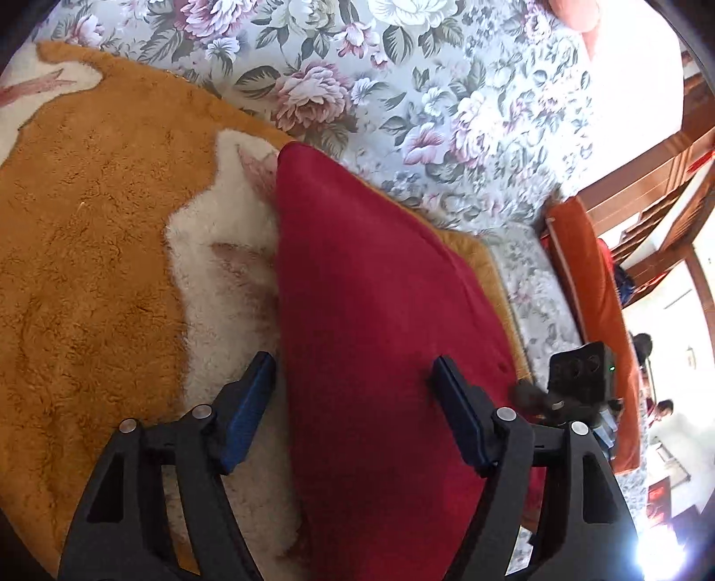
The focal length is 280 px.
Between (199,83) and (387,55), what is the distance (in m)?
0.20

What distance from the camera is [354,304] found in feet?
0.39

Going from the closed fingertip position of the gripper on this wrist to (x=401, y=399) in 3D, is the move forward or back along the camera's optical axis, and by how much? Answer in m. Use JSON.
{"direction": "back", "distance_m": 0.025}

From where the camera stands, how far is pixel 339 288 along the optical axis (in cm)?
12.3

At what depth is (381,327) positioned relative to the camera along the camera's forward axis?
0.12 metres

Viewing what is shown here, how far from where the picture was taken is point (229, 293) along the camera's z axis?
0.391 feet

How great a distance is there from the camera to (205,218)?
128 mm

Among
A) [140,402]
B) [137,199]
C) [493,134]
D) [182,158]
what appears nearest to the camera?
[140,402]

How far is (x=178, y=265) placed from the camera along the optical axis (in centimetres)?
10.5

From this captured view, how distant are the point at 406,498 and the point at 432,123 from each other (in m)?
0.37

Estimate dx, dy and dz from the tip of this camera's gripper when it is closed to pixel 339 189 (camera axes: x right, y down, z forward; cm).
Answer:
(-0.9, -10.0, 3.7)

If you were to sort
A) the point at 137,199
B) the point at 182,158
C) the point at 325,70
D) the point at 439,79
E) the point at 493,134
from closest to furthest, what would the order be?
the point at 137,199 < the point at 182,158 < the point at 325,70 < the point at 439,79 < the point at 493,134

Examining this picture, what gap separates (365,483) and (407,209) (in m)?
0.36

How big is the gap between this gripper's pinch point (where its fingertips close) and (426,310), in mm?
47

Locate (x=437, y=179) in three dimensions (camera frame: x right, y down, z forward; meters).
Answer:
(0.119, -0.160, 0.358)

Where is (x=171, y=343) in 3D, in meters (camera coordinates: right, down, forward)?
(-0.070, 0.020, 0.088)

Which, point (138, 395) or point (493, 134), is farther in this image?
point (493, 134)

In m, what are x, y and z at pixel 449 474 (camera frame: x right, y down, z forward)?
(0.041, 0.078, 0.094)

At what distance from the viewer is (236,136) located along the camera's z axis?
187 mm

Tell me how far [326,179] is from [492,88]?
0.34 m

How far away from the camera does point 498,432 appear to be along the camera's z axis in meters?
0.07

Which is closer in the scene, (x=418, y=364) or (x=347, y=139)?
(x=418, y=364)

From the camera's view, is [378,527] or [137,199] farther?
[137,199]

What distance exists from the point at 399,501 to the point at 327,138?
31.7 centimetres

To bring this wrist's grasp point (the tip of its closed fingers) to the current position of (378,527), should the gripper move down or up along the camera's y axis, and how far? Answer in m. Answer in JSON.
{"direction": "down", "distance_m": 0.055}

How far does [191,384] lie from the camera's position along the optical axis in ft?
0.28

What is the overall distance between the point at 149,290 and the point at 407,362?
0.374 ft
